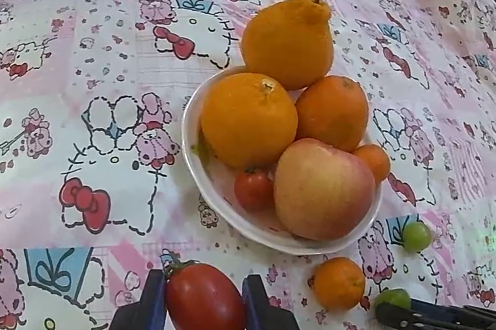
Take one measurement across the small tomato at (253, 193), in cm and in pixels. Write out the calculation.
True span ≈ 3.2 cm
Edge pixels: (251, 172), (256, 212)
Span in the image = √((256 − 251)² + (212 − 172)²) = 40 px
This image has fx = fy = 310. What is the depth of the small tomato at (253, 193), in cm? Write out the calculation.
Depth = focal length × true span ÷ span in the image = 310 × 3.2 ÷ 40 = 24.8 cm
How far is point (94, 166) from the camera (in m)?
0.243
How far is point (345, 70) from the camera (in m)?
0.349
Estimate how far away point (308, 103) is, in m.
0.248
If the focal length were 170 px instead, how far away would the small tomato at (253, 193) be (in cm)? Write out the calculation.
Depth = focal length × true span ÷ span in the image = 170 × 3.2 ÷ 40 = 13.6 cm
